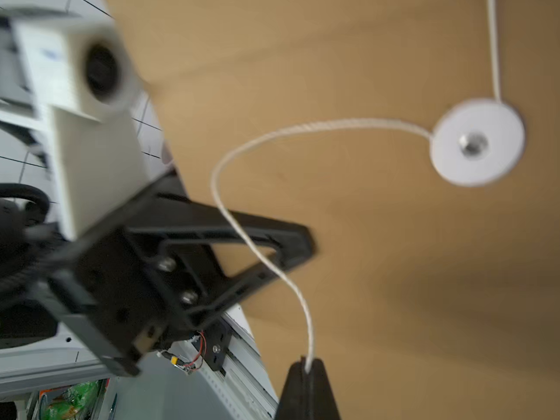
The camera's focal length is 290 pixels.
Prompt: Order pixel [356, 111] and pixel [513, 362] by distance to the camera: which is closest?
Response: Pixel [356, 111] is in front.

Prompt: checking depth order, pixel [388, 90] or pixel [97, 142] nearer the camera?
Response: It's pixel [388, 90].

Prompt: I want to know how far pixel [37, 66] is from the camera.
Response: Maybe 11.2 centimetres.

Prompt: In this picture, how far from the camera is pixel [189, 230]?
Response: Around 13.2 centimetres.

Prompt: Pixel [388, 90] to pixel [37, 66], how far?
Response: Best guess: 12.2 centimetres.

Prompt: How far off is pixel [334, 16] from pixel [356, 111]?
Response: Somewhere around 2.7 centimetres.

